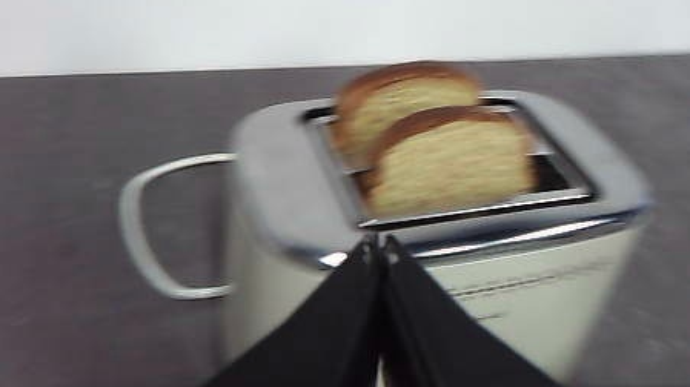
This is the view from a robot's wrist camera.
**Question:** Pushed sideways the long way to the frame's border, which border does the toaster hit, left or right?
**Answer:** Left

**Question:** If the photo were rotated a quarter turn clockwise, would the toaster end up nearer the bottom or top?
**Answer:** Bottom

